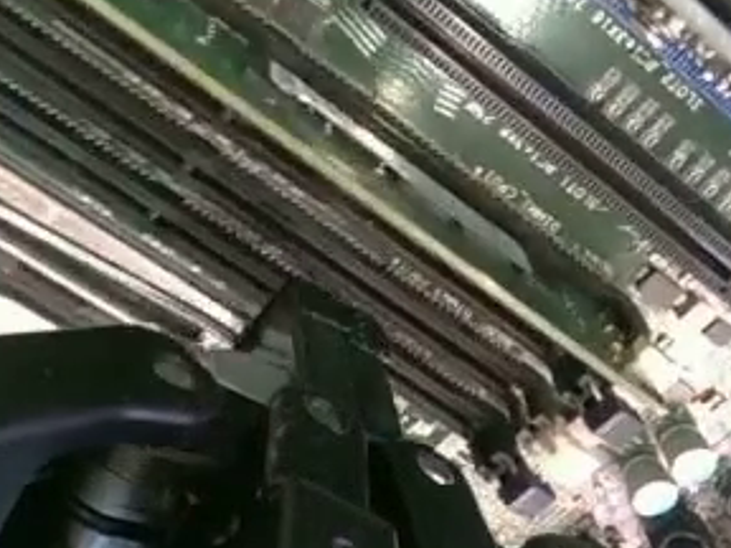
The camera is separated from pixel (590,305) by 17.9 centimeters.
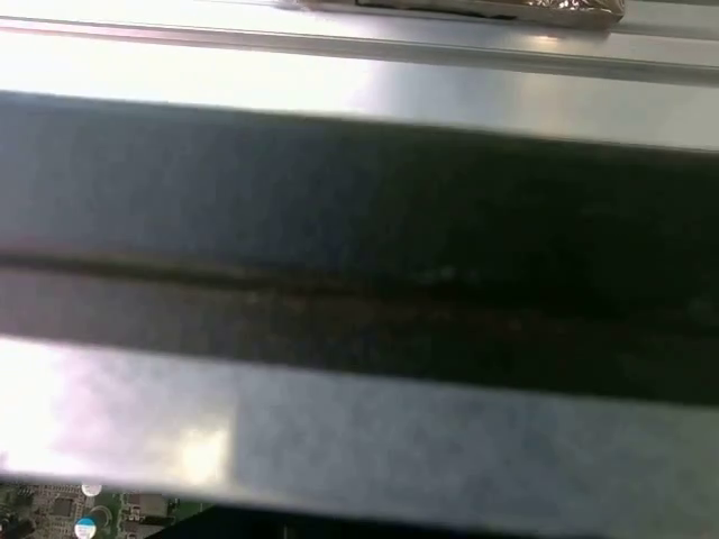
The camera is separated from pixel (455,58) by 20.7 centimeters.
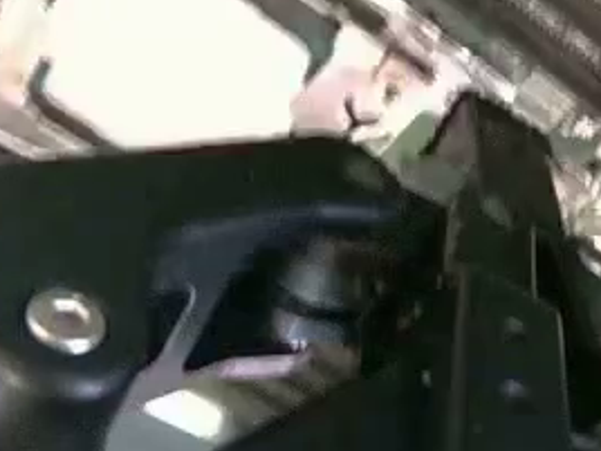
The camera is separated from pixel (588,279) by 11.7 centimeters.
